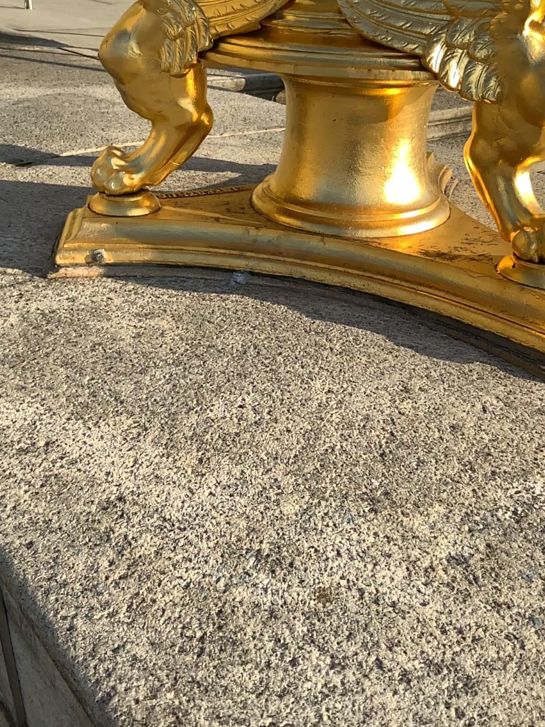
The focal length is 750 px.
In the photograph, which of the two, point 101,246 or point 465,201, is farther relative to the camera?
point 465,201

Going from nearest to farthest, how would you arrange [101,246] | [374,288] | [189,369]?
[189,369] → [374,288] → [101,246]

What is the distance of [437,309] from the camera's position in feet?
3.23

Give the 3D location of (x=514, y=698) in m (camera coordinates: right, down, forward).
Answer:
(0.17, 0.23, 0.52)

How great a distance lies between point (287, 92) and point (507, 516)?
721 mm

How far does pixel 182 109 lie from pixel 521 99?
0.48 m

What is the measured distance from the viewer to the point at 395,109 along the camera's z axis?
1034mm

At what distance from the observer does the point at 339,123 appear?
106 centimetres

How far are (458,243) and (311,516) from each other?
54 cm

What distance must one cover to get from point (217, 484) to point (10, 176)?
1040mm

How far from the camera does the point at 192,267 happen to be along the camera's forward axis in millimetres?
1105

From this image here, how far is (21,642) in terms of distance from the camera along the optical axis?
1.27m

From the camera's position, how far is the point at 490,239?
1046 millimetres

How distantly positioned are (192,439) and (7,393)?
0.74ft

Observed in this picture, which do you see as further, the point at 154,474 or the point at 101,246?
the point at 101,246

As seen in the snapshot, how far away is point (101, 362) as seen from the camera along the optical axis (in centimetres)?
89

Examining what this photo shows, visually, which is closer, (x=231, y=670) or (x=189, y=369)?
(x=231, y=670)

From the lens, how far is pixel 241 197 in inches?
46.4

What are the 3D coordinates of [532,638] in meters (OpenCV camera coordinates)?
(0.19, 0.20, 0.56)

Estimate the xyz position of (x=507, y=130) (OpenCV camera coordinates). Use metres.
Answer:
(0.28, -0.28, 0.88)

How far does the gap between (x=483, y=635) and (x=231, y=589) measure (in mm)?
193

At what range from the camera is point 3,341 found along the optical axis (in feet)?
3.05

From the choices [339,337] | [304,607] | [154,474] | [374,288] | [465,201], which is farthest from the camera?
[465,201]
